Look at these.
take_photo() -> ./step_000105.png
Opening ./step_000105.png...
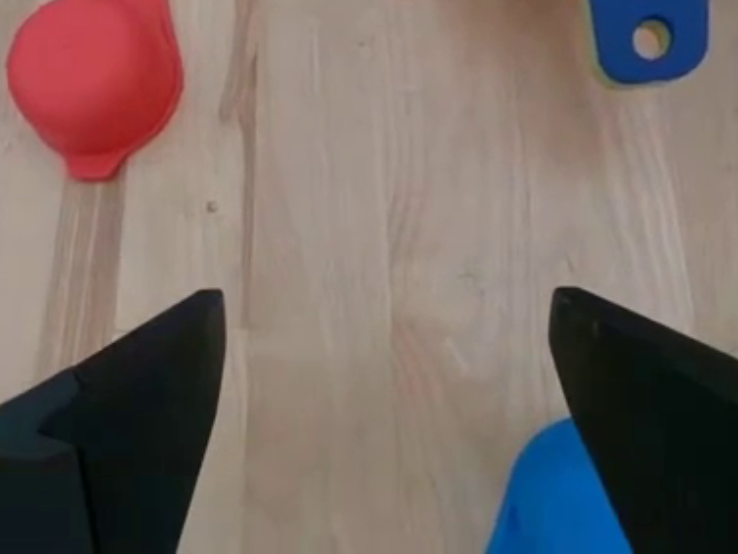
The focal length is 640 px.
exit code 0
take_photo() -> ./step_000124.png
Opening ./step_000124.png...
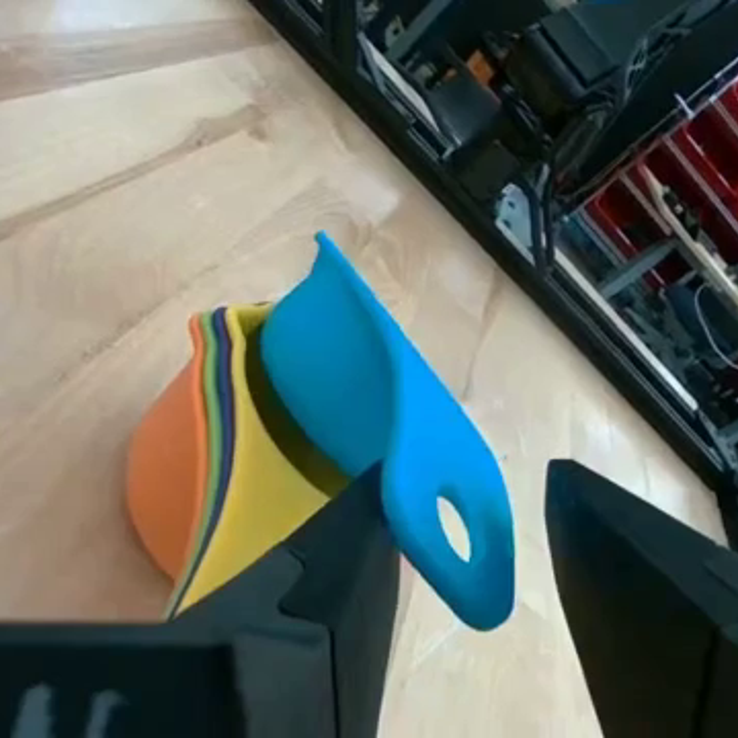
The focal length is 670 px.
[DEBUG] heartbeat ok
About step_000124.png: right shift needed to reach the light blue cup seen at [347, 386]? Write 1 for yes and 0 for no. 0
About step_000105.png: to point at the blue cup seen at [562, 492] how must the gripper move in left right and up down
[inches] right by 2.1in / down by 2.9in
